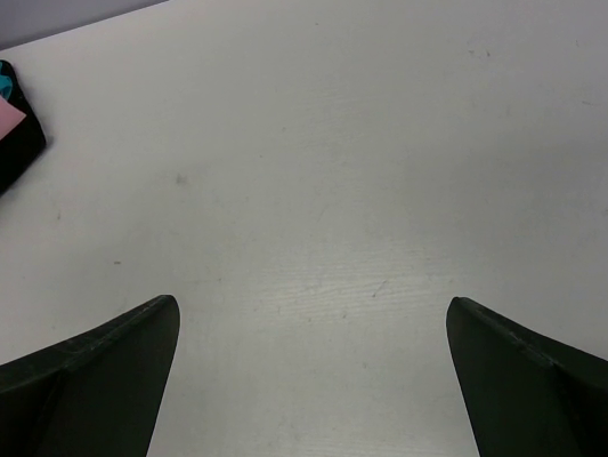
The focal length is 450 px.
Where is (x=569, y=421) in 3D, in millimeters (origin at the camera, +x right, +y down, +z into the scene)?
(45, 33, 74)

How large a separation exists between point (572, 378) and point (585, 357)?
15 millimetres

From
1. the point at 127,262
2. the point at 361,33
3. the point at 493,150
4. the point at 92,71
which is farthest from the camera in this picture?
the point at 92,71

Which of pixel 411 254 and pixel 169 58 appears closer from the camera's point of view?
pixel 411 254

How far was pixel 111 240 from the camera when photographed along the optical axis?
1.849 ft

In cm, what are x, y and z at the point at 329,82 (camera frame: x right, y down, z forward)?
(2.8, -16.1, 50.1)

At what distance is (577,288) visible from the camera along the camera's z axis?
37.9 centimetres

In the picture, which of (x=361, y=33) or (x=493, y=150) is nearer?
(x=493, y=150)

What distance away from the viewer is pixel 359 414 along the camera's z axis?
1.381ft

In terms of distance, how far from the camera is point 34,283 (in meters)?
0.594

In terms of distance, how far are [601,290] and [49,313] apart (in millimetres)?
618

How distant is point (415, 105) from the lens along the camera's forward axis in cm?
46.1

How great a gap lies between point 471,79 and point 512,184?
0.379 ft

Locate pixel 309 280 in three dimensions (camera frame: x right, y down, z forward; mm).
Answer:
(6, 54, 464)

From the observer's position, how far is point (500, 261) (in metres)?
0.405

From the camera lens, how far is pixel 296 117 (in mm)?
507

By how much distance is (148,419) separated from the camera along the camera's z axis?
12.4 cm

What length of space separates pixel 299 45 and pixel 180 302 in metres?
0.325

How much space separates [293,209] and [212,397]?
0.219m

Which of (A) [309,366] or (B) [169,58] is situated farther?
(B) [169,58]

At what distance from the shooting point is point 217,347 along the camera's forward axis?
0.485m

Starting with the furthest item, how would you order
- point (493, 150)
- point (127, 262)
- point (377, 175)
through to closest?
1. point (127, 262)
2. point (377, 175)
3. point (493, 150)

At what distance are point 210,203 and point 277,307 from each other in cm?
14.7
